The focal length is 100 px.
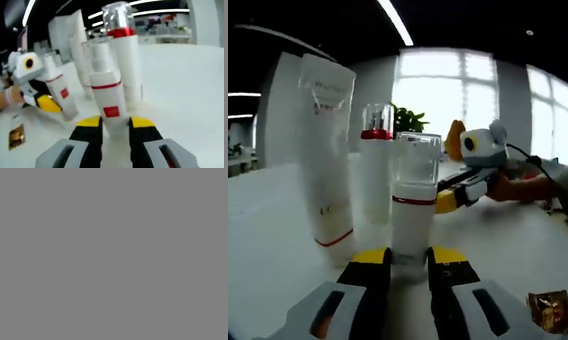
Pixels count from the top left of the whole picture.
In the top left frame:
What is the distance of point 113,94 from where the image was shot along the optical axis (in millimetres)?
95

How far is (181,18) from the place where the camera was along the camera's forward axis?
2876 mm

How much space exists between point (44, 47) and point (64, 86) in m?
5.093

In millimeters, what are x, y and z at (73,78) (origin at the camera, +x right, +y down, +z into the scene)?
(-152, -17, 379)

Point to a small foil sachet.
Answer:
(16, 135)

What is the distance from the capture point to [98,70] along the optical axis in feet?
0.288

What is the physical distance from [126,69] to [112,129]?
8.3 cm

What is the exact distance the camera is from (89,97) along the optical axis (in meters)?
0.236

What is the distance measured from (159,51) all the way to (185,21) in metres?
4.460

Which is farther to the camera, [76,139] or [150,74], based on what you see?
[150,74]

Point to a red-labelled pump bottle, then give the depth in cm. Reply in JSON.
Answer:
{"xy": [107, 92], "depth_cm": 9.4}

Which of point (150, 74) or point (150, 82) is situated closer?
point (150, 82)

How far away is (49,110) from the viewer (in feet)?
0.514

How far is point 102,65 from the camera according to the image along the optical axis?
8.6cm

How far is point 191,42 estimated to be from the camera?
186.6cm

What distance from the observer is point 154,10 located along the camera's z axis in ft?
10.939

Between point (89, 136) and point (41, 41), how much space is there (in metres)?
5.270

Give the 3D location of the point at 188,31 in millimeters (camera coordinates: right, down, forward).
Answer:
(3187, -2098, 2760)

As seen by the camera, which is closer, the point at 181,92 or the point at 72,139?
the point at 72,139
